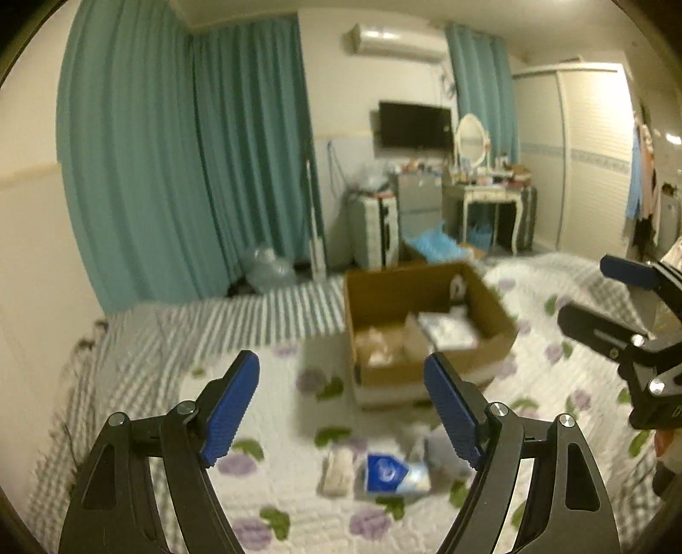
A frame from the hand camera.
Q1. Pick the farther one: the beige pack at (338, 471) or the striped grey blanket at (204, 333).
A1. The striped grey blanket.

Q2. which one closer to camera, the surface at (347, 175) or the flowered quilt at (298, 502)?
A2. The flowered quilt at (298, 502).

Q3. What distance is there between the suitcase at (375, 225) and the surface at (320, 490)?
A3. About 1.775 meters.

